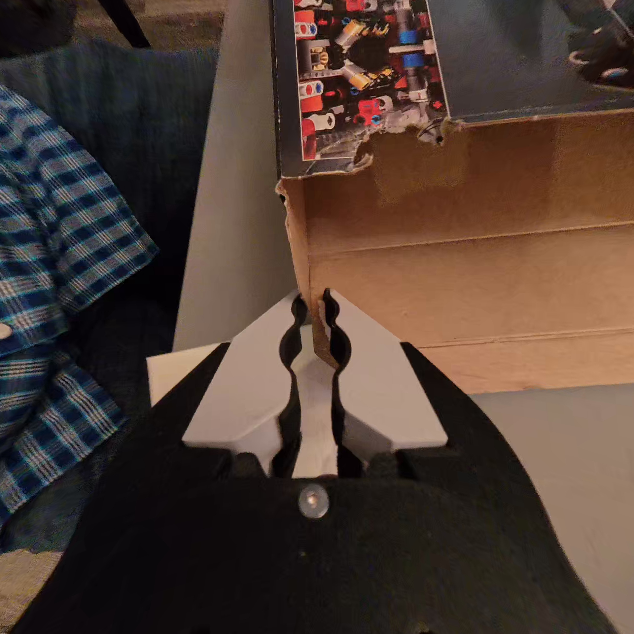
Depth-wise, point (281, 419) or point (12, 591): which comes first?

Point (281, 419).

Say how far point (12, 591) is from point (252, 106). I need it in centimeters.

152.5 cm.

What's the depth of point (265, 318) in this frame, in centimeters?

10.6 cm.

